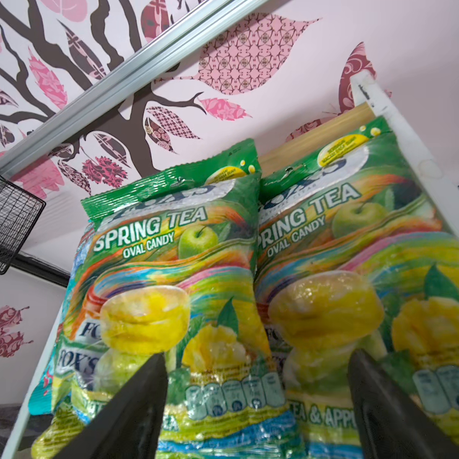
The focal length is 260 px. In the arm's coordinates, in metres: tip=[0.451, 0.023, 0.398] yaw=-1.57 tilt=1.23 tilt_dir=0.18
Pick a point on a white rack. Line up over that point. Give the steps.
White rack: pixel (428, 166)
Going straight down, the gripper lands at: (267, 372)
Gap right in the picture ≈ 0.089 m
Gap up in the picture ≈ 0.076 m
Picture right, in the arm's axes = (cos(yaw), sin(yaw)) = (cos(-1.57), sin(-1.57)) = (0.001, -1.000)
Picture up, in the arm's axes = (-sin(yaw), cos(yaw)) = (1.000, 0.001)
Move = gap right · picture right + gap up · picture up = 0.089 · (0.001, -1.000) + 0.076 · (1.000, 0.001) = (0.076, -0.089) m
Target = tip + move = (0.451, 0.023) + (0.076, -0.089) = (0.527, -0.066) m
Distance to move = √(0.076² + (-0.089)²) = 0.117 m
Lined up already (within 0.02 m)? 0.117 ≥ 0.02, so no
